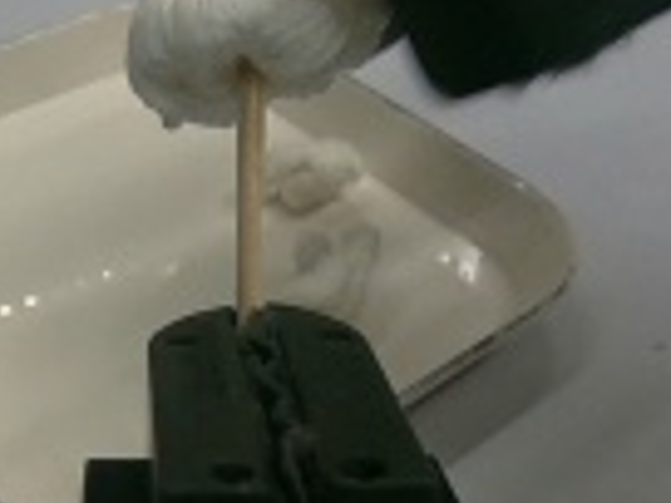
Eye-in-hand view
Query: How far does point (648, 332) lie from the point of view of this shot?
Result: About 26.0cm
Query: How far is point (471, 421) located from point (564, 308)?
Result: About 4.7cm
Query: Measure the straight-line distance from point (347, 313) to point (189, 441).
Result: About 16.4cm
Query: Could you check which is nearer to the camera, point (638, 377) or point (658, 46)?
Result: Point (638, 377)
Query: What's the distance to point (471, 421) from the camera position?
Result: About 22.9cm
